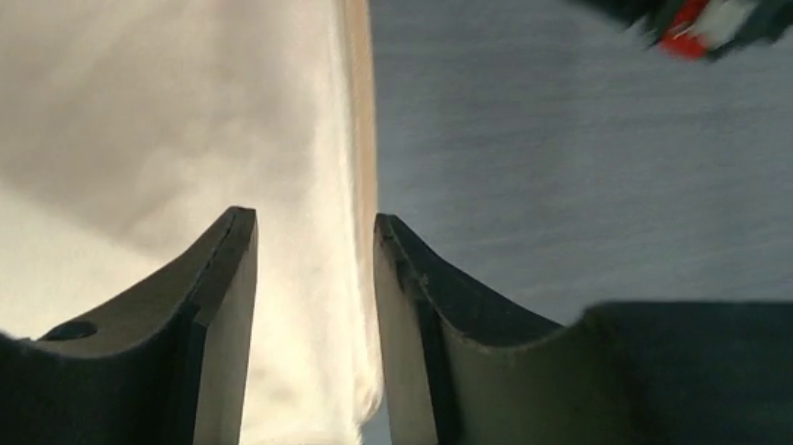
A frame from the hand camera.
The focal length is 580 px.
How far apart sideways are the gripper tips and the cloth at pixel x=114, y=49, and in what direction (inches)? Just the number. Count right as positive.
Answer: -2.6
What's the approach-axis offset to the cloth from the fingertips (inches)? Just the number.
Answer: 2.7
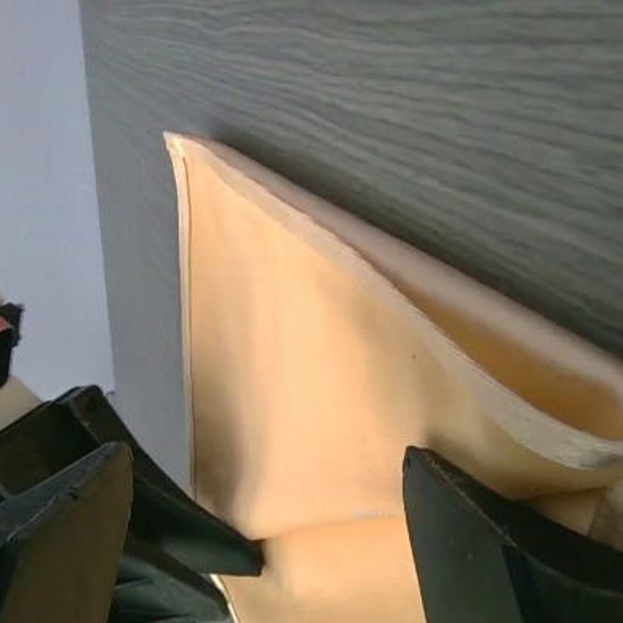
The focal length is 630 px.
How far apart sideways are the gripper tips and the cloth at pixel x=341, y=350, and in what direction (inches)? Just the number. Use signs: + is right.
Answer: +0.8
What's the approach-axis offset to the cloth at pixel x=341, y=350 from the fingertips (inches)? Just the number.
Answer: 1.4
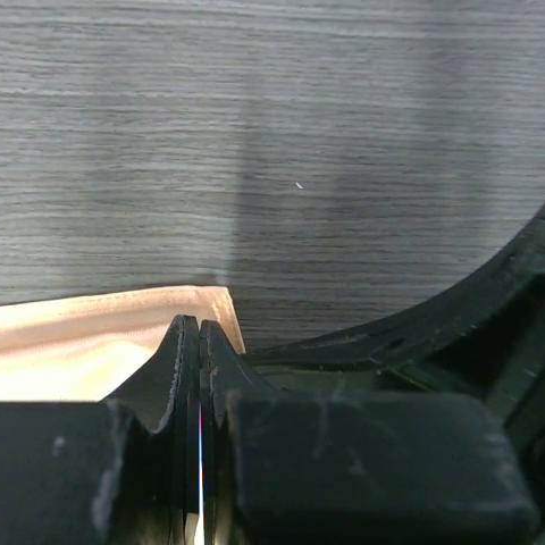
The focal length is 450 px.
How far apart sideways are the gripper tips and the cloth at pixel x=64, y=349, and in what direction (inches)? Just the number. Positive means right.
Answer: -2.1
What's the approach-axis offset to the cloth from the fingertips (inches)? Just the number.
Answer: 0.3
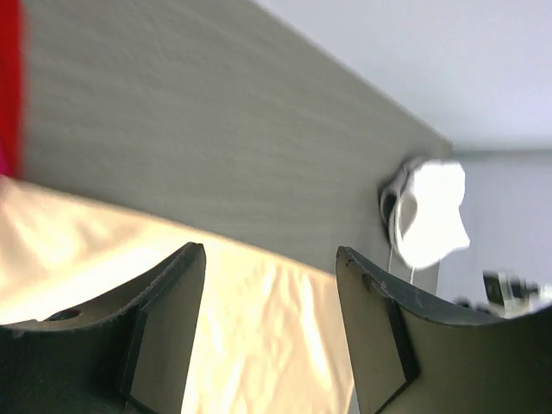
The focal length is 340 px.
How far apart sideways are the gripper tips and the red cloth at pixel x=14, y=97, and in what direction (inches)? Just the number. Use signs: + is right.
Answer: -5.4
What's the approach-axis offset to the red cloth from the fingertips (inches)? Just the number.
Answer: 3.2
